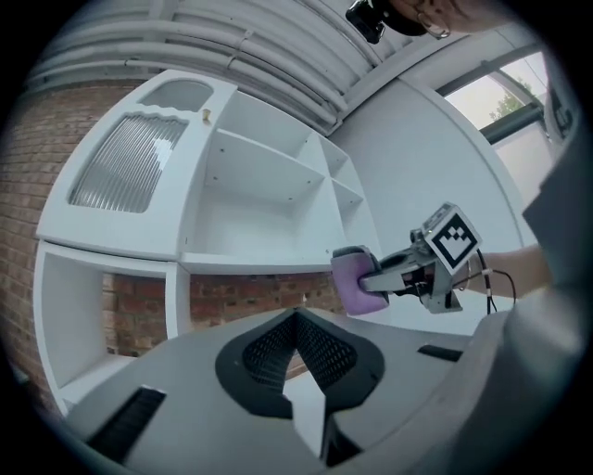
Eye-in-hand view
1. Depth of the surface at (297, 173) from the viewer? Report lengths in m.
around 0.464 metres
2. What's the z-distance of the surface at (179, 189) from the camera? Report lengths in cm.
around 18.3 centimetres
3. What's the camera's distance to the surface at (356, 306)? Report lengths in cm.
around 22.8 centimetres
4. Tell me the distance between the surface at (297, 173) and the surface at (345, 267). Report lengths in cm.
around 36.9 centimetres
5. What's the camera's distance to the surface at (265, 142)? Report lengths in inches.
around 24.1 inches
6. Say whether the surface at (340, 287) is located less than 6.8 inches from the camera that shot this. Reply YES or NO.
NO
